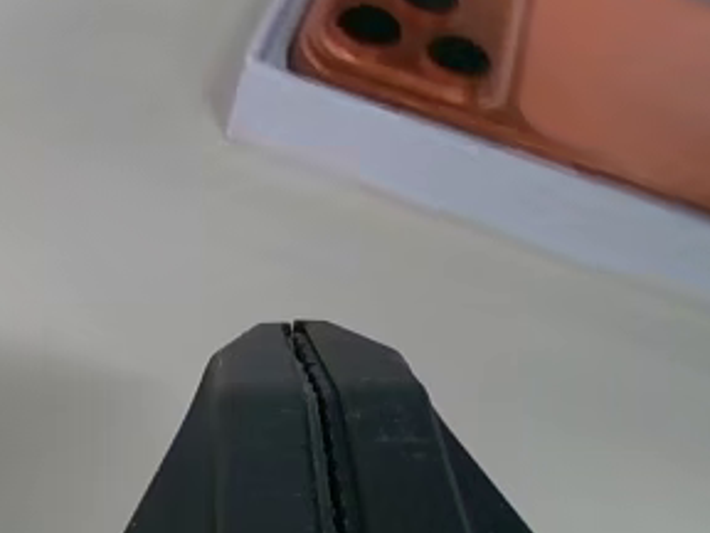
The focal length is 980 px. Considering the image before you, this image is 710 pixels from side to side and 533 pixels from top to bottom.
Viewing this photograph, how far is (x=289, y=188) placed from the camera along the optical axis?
20.1cm

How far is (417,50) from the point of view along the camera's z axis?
204 millimetres

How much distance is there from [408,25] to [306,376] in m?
0.143

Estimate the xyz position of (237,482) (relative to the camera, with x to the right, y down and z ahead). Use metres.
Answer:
(-0.008, 0.015, 0.066)

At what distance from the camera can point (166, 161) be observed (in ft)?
0.642

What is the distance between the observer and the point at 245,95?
19.8 cm

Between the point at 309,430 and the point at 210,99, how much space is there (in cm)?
15.0

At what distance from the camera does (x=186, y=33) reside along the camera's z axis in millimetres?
222

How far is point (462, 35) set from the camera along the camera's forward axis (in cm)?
21.2

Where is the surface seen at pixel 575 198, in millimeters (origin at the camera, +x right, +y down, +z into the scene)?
(43, -14, 204)

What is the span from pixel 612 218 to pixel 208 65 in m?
0.092

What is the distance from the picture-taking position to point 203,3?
23.0 centimetres

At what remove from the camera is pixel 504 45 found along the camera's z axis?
0.214 m
